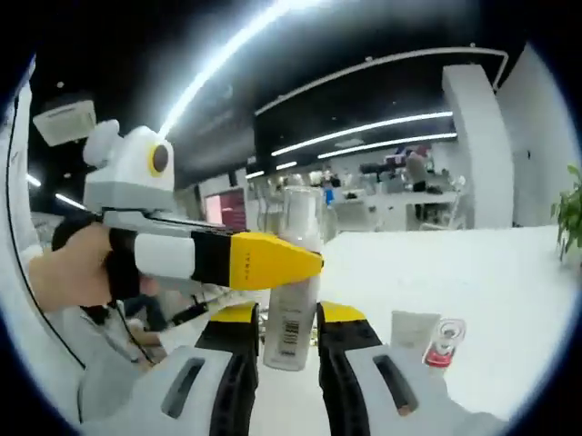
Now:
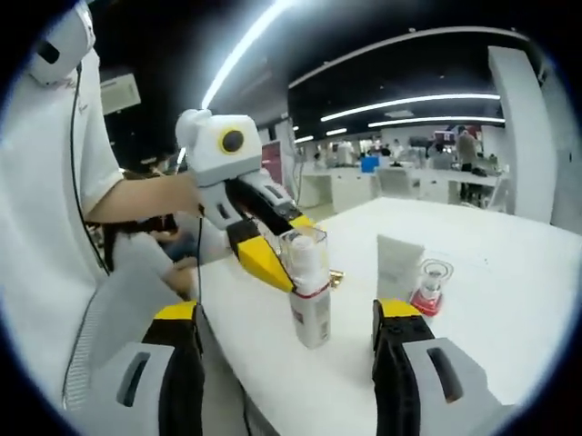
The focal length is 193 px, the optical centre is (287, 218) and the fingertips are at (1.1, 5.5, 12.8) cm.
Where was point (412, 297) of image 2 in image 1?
[425, 354]
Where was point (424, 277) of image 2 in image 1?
[438, 337]
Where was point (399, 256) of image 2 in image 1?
[416, 326]
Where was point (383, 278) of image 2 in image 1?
[399, 345]
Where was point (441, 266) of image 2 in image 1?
[455, 325]
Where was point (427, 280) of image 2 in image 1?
[442, 340]
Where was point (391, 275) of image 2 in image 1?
[407, 342]
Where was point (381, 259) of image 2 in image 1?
[397, 331]
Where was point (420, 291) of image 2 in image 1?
[434, 348]
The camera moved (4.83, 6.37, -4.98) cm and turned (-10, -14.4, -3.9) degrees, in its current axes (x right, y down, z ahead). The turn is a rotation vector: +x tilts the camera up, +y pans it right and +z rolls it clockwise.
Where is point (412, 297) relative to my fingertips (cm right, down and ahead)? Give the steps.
Same point in image 1: (425, 354)
Lens distortion: too large to triangulate
Estimated depth ≈ 17.1 cm
Right of the camera ≈ 14.0 cm
Down from the camera ≈ 8.9 cm
Offset = (right, down, depth) − fingertips = (14.0, 8.9, 17.1) − (1.1, 5.5, 12.8) = (12.9, 3.4, 4.3) cm
Between the fingers? no
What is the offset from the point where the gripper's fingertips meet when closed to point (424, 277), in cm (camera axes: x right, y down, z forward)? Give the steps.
Same point in image 1: (438, 337)
Lens distortion: too large to triangulate
Estimated depth ≈ 15.8 cm
Right of the camera ≈ 14.3 cm
Down from the camera ≈ 6.1 cm
Offset = (right, down, depth) − fingertips = (14.3, 6.1, 15.8) − (1.1, 5.5, 12.8) = (13.2, 0.6, 3.0) cm
Between the fingers? no
